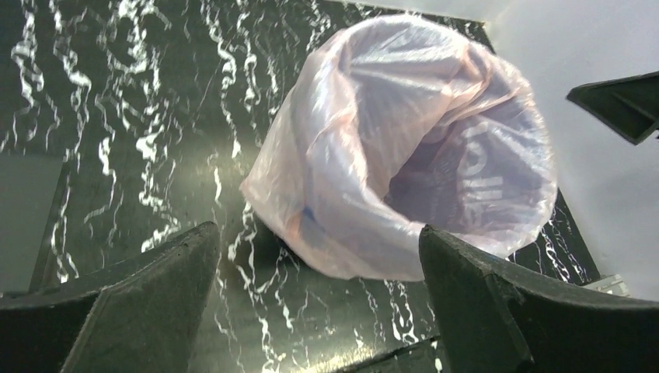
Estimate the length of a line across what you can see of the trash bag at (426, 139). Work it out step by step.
True size ≈ 27.8 cm
Edges: (356, 276), (476, 43)
Apparent size = √((476 − 356)² + (276 − 43)²) = 262 px
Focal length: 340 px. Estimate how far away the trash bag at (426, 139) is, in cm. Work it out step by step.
Distance from the camera = focal length × true size / apparent size = 340 × 27.8 / 262 = 36.1 cm
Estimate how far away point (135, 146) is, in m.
0.47
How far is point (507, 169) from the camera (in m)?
0.35
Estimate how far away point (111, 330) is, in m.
0.07
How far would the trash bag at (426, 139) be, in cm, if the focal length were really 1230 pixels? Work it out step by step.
Distance from the camera = focal length × true size / apparent size = 1230 × 27.8 / 262 = 130.5 cm
